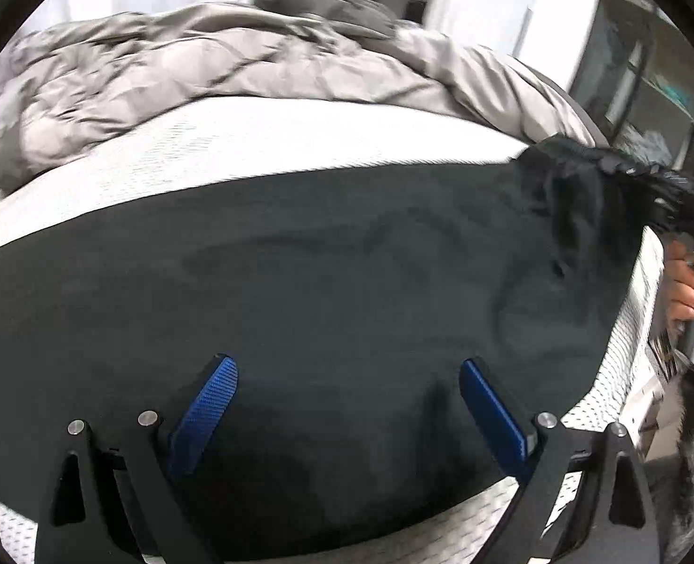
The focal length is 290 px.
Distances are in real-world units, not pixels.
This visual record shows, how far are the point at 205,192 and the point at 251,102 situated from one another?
34.9cm

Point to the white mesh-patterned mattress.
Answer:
[309,136]

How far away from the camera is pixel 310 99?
0.523 m

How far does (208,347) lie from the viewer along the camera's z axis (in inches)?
5.67

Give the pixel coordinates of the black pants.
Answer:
(335, 311)

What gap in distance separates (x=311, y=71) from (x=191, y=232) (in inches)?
21.50

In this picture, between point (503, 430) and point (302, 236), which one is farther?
point (302, 236)

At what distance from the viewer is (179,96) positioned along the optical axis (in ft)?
1.331

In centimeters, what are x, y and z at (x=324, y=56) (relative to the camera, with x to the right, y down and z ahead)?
(-5.4, -51.7, 51.6)

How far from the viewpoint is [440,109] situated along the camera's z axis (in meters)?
0.575

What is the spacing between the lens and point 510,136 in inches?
22.42

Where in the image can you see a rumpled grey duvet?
(214, 60)

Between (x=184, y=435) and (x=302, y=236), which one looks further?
(x=302, y=236)

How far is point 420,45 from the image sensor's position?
0.523 meters

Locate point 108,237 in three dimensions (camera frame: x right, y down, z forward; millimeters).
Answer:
(-193, -36, 174)

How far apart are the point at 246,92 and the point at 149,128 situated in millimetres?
222

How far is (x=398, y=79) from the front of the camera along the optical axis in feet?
1.785

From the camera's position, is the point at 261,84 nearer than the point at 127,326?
No

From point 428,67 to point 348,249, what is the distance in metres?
0.630

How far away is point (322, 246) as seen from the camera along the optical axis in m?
0.202
